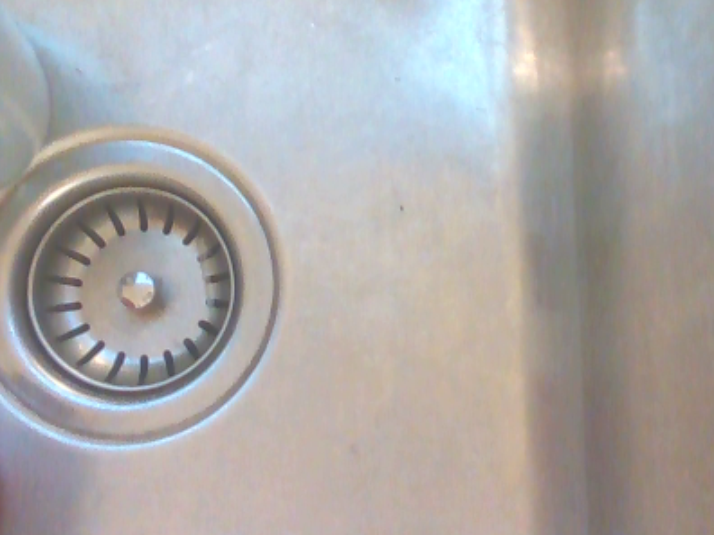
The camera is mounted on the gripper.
Relative to the camera, pixel <393, 53> sits at a depth of 410 mm.
Relative to the camera, pixel <222, 168> sits at a depth of 412 mm.
Relative to the camera, the round drain near <134, 289> sits at a depth of 412 mm.
Relative to the camera, the basin floor near <404, 426> sits at a depth of 404 mm.
Relative to the camera, pixel <119, 31> sits at a depth of 414 mm.
Relative to the camera, pixel <466, 478> sits at a depth of 403 mm.
The distance from the camera to pixel <103, 507> is 407 mm.
Pixel <503, 143> has a depth from the camera of 407 mm.
